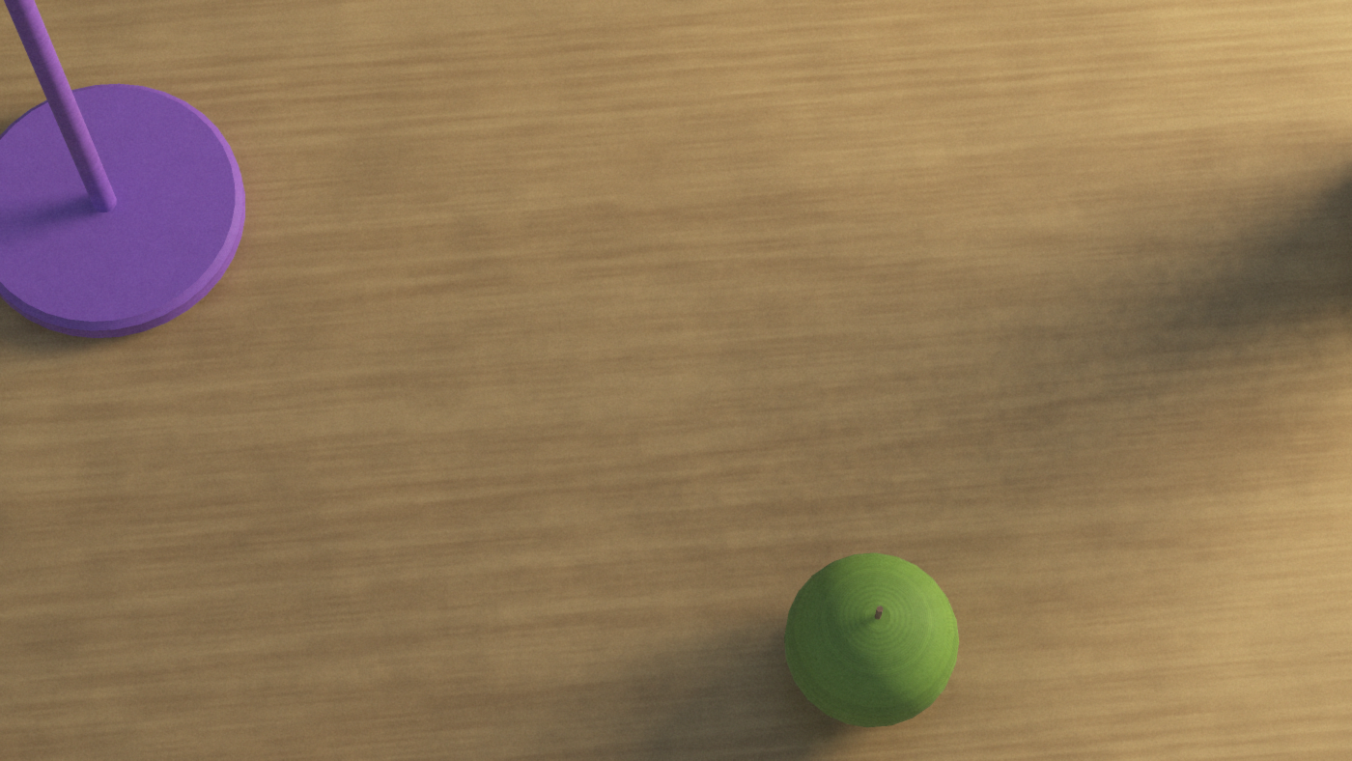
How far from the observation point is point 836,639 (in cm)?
104.4

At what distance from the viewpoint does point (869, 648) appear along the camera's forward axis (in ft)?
3.414

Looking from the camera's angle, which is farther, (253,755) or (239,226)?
(239,226)

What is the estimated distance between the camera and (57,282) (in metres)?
1.148

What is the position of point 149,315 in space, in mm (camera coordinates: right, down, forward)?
(-225, -28, 1144)

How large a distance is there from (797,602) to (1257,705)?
0.198 m

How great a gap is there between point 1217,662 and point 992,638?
93mm

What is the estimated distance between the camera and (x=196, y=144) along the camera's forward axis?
3.850 feet

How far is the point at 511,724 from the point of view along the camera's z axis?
1.092m

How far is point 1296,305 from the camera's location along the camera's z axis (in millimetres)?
1166

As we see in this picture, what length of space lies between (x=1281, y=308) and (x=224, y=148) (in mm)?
467

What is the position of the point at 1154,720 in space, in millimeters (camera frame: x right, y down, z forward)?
(196, 139, 1096)

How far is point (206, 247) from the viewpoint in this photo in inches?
45.46

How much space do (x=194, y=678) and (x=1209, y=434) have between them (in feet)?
1.439

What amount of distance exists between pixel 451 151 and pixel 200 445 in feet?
0.568

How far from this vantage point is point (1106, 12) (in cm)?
122.0

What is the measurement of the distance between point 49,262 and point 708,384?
288 millimetres

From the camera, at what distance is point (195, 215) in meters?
1.160

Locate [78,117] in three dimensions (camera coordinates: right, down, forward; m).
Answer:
(-0.242, -0.107, 1.086)
